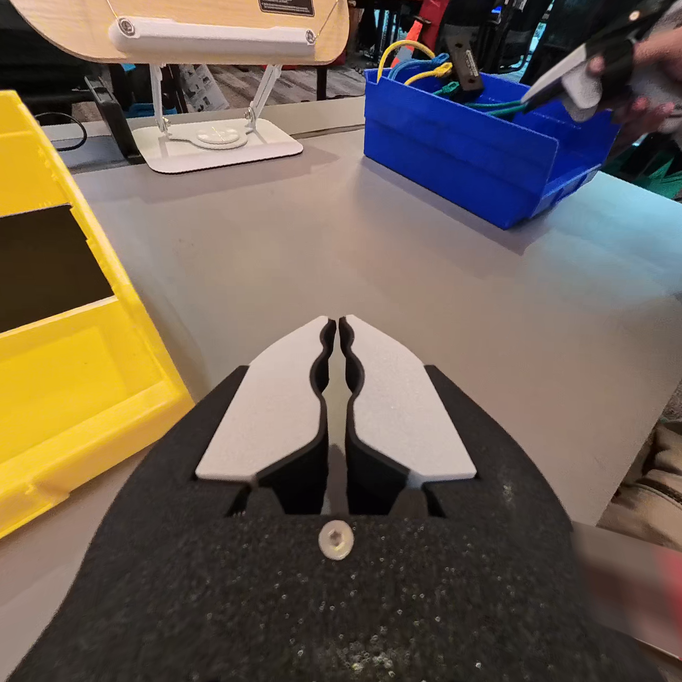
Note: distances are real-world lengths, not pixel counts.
**Question:** How long would a straight line from the spot at (201, 479) to the spot at (245, 358) be? A rough figure will do. Spell it out.
**Answer:** Sixteen centimetres.

**Question:** quick q: the spot at (247, 130) under 20 centimetres from the cam? Answer yes or no.
**Answer:** No.

**Question:** How far into the scene is the spot at (559, 652), counting from the camera? A rough figure will do. Spell it out.
**Answer:** Four centimetres.

**Question:** Find the distance between the spot at (454, 16) and the spot at (247, 130). A rough figure will do. Spell it out.
**Answer:** Two hundred seventy-eight centimetres.

**Question:** What's the distance from my viewpoint to the spot at (454, 16)? A rough figure will do. Spell it out.
**Answer:** Two hundred ten centimetres.

**Question:** Depth reading at the spot at (540, 10)? A rough figure will do. Spell it out.
**Answer:** Two hundred forty-eight centimetres.

